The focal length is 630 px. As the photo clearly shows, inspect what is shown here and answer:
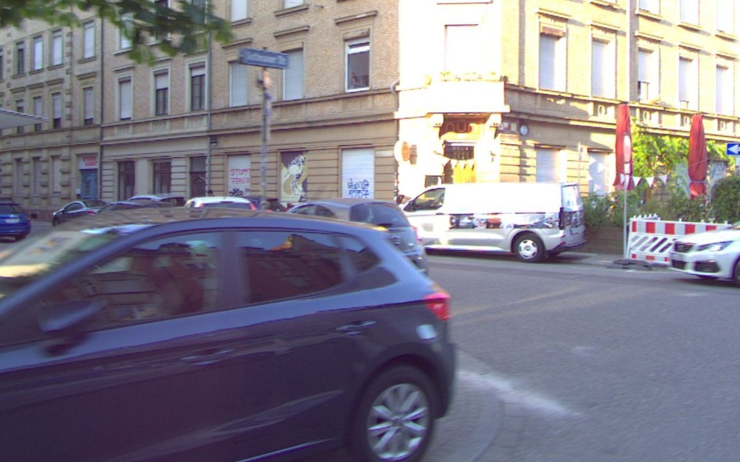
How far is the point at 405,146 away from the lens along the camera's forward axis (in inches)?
837

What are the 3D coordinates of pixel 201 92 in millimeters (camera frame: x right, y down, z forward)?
(-7507, -5941, 27129)

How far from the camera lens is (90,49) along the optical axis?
31887 millimetres

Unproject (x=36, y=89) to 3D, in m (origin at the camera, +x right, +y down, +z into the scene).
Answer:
(-19.57, -7.92, 34.72)

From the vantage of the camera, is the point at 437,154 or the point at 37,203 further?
the point at 37,203

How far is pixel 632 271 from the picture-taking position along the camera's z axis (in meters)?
13.0

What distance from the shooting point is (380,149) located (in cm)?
2225

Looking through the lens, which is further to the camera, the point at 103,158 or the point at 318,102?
the point at 103,158

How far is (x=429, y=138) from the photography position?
70.0 ft

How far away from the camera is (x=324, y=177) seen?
23.6 metres

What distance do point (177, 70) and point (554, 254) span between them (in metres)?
19.3

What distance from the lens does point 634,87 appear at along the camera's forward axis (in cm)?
2640

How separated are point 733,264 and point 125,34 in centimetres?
1085

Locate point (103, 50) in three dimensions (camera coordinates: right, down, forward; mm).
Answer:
(-13887, -9023, 31107)

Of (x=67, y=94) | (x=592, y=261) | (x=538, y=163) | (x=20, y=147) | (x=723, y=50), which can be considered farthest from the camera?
(x=20, y=147)

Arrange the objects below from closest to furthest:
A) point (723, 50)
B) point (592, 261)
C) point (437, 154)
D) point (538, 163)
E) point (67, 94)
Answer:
point (592, 261)
point (437, 154)
point (538, 163)
point (723, 50)
point (67, 94)

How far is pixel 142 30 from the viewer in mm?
4758

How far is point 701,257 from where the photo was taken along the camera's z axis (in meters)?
12.0

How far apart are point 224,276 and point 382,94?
64.5 feet

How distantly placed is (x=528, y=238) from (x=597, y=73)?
11934 mm

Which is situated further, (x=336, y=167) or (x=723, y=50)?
(x=723, y=50)

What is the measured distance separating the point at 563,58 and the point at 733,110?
12.1m

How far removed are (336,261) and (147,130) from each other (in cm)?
2798
